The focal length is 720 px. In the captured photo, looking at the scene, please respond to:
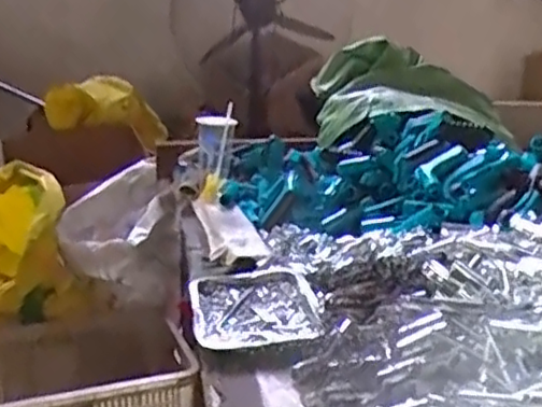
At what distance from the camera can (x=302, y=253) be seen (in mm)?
1338

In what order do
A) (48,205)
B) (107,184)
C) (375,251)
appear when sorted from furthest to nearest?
(107,184) → (48,205) → (375,251)

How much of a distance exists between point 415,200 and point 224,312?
48.4 cm

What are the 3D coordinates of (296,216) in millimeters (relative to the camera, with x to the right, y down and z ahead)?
(52, 28, 1467)

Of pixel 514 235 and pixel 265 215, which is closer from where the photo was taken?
pixel 514 235

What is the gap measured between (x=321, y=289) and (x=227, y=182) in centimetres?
56.1

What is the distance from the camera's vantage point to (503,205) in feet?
4.000

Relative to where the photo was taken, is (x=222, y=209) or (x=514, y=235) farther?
(x=222, y=209)

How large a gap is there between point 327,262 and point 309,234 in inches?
5.89

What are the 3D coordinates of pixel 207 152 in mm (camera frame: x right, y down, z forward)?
(-147, -117, 1646)

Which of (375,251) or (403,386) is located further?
(375,251)

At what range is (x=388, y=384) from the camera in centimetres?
86.0

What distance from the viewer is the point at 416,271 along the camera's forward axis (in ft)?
3.556

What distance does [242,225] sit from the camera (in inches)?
55.59

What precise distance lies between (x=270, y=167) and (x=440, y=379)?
946mm

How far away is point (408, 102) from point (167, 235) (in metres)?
0.690

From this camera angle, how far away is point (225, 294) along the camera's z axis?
1.172m

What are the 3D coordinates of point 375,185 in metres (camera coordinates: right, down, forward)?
(0.218, -0.037, 1.481)

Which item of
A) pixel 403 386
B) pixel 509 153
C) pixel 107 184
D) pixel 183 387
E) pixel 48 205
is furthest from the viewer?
pixel 107 184

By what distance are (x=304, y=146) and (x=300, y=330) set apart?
0.857 metres

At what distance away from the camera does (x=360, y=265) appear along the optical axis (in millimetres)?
1180

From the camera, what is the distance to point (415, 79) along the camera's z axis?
6.306 feet

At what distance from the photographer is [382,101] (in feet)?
5.582
